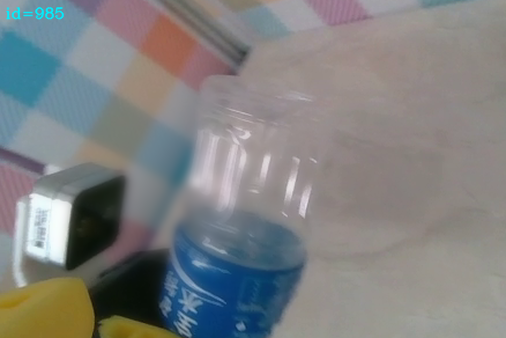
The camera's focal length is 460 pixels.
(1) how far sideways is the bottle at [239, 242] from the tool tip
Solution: Left: 31 millimetres
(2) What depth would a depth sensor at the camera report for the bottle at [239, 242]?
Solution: 194 millimetres
